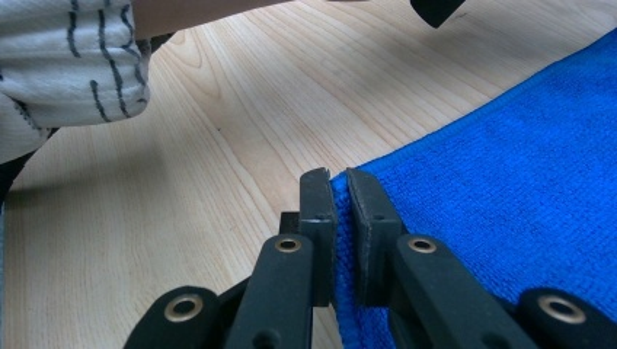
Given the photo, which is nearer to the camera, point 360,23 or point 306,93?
point 306,93

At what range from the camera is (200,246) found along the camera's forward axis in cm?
14.0

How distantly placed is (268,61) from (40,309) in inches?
7.02

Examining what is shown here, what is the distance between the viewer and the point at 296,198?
0.149 metres

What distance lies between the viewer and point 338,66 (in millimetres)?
203

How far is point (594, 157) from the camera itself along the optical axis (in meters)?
0.128

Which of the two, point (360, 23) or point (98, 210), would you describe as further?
point (360, 23)

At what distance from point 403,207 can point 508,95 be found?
0.330ft

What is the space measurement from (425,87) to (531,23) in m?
0.095

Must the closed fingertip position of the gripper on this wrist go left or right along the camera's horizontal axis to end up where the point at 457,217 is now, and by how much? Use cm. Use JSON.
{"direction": "right", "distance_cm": 4.6}

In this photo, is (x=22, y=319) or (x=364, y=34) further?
(x=364, y=34)

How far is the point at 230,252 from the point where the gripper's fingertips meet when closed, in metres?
0.056

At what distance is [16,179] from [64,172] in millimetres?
28

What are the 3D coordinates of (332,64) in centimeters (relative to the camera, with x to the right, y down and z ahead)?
(1.6, -7.1, 20.5)

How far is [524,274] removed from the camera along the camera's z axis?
0.310 ft

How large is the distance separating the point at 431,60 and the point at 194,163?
0.154 meters

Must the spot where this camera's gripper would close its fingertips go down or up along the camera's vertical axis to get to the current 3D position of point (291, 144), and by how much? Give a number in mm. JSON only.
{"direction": "up", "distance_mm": 22}

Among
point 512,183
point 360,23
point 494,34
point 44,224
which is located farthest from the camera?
point 360,23

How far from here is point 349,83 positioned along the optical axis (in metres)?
0.191

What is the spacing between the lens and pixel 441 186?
130 mm

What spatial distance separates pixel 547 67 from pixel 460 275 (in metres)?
0.180

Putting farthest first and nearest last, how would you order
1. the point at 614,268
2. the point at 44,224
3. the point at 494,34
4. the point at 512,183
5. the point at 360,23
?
1. the point at 360,23
2. the point at 494,34
3. the point at 44,224
4. the point at 512,183
5. the point at 614,268

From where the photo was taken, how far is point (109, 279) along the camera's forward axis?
0.135m

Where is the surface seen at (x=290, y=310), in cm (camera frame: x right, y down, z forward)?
(-0.3, 2.2, 5.1)

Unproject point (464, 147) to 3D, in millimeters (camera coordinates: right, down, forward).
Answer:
(73, -12, 147)

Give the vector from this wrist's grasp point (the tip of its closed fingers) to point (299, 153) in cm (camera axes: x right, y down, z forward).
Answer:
(-1.3, -1.7, 5.2)

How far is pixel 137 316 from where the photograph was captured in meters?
0.125
